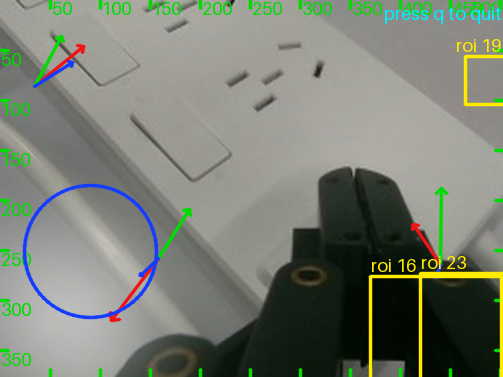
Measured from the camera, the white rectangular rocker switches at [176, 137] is 12.1cm away.
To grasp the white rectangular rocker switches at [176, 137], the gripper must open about 1.4cm.
